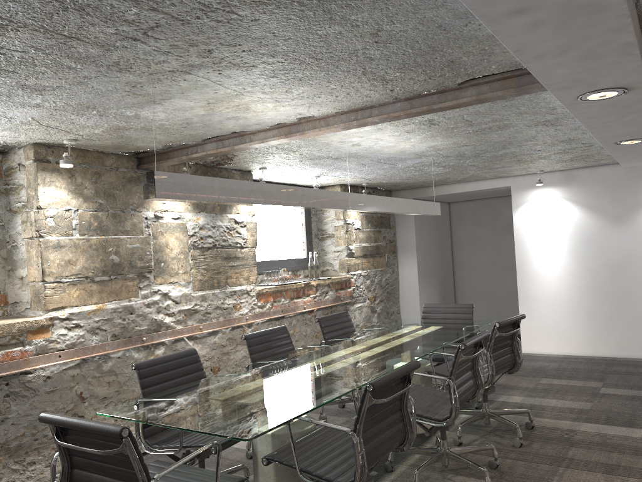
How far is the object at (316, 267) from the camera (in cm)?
607.8
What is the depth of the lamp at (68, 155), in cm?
342.3
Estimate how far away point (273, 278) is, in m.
5.45
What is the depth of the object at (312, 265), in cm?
600.0
